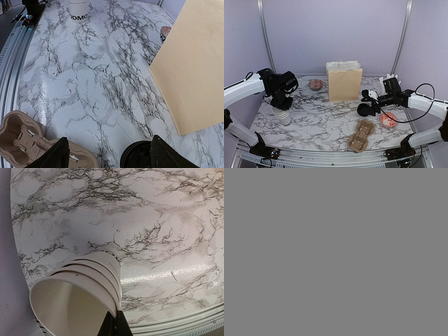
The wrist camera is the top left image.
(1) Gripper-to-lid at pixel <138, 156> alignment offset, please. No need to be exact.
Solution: 6 cm right; 13 cm down
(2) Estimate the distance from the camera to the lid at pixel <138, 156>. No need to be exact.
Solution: approximately 20 cm
